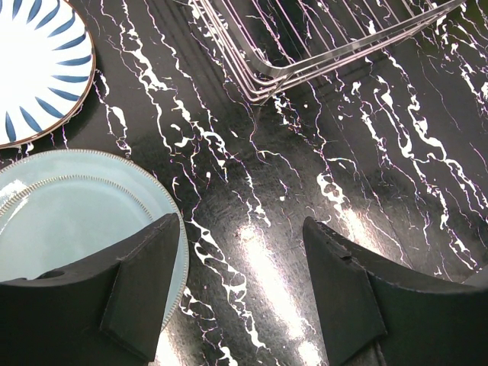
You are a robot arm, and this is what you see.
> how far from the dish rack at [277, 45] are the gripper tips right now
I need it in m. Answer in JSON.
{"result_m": 0.322}
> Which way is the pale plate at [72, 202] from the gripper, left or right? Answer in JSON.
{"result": "left"}
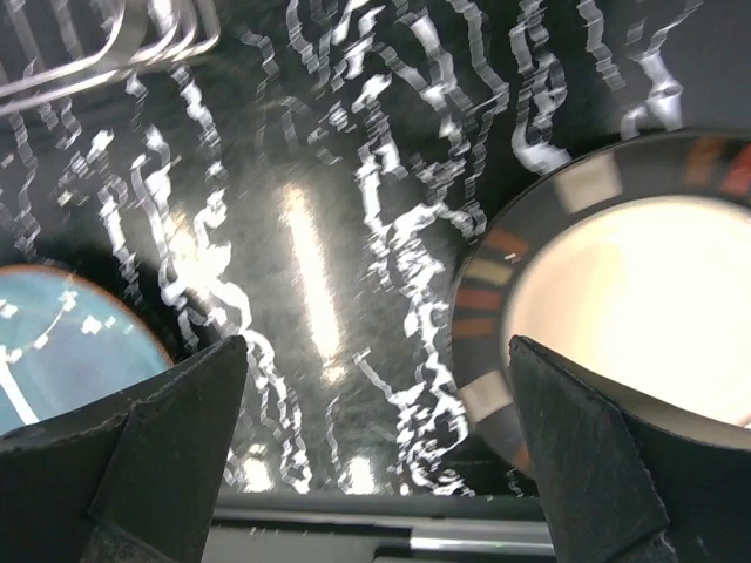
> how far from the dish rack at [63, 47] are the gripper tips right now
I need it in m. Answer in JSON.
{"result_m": 0.297}
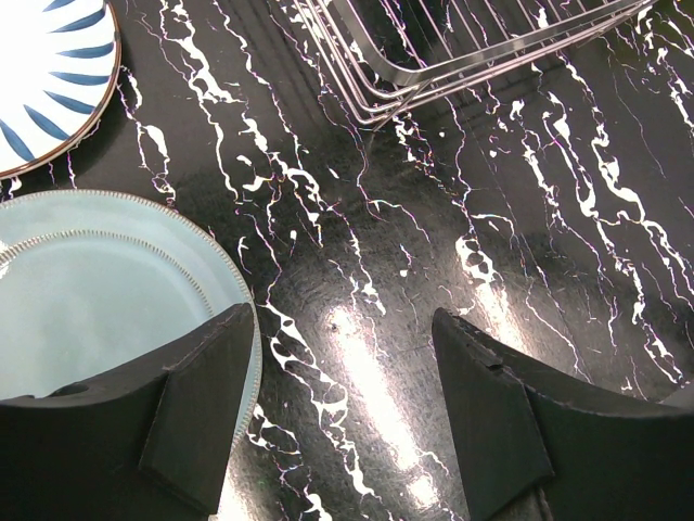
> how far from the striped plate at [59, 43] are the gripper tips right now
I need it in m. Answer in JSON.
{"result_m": 0.307}
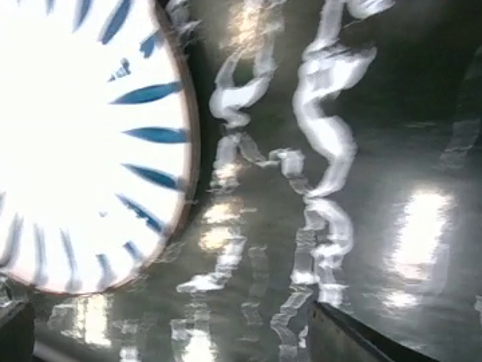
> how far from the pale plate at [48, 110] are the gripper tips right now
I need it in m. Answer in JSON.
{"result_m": 0.187}
